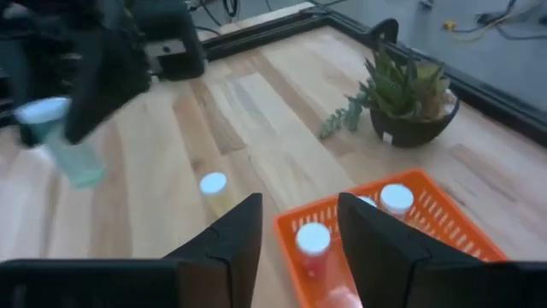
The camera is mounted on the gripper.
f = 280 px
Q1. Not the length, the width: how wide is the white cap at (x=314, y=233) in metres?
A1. approx. 0.027 m

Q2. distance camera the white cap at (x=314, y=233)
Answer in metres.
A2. approx. 0.223 m

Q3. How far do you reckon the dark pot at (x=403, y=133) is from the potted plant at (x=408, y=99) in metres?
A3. approx. 0.044 m

